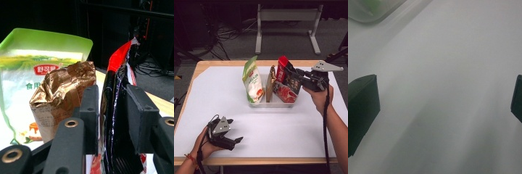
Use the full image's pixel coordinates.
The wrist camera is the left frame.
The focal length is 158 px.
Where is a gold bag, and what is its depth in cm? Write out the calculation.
Pixel: (63, 96)
Edges: (36, 122), (86, 61)
Apparent span = √((86 - 36)² + (122 - 61)²) = 79 px
Real span ≈ 9.1 cm
Distance from the camera = focal length × real span / apparent span = 158 × 9.1 / 79 = 18.2 cm
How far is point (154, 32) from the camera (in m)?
1.849
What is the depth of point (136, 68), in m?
1.914
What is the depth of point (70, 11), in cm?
135.2
